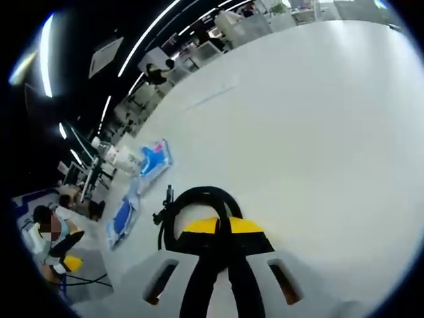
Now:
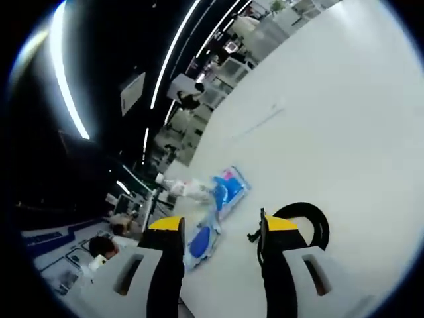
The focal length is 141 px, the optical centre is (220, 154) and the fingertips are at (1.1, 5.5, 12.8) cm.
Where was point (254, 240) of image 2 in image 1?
[159, 222]
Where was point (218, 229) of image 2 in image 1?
[134, 204]
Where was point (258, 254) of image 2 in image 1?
[160, 238]
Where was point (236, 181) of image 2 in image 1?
[162, 154]
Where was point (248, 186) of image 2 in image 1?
[170, 160]
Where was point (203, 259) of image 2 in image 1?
[121, 236]
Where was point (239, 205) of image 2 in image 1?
[158, 180]
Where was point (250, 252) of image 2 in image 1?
[154, 234]
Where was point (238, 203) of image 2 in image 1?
[158, 178]
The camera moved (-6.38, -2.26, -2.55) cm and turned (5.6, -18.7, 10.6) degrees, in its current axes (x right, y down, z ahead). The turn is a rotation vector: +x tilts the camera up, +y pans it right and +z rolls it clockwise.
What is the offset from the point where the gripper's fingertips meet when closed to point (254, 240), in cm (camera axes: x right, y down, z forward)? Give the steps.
Same point in image 1: (159, 222)
Lens distortion: too large to triangulate
Depth ≈ 19.3 cm
Right of the camera ≈ 5.5 cm
Down from the camera ≈ 13.9 cm
From the fingertips = (right, down, depth) - fingertips = (5.5, 13.9, 19.3) - (1.1, 5.5, 12.8) = (4.4, 8.4, 6.5) cm
Between the fingers? no
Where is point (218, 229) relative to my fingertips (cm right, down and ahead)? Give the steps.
Same point in image 1: (134, 204)
Lens distortion: too large to triangulate
Depth ≈ 28.4 cm
Right of the camera ≈ -0.3 cm
Down from the camera ≈ 16.9 cm
From the fingertips = (right, down, depth) - fingertips = (-0.3, 16.9, 28.4) - (1.1, 5.5, 12.8) = (-1.4, 11.4, 15.6) cm
Between the fingers? no
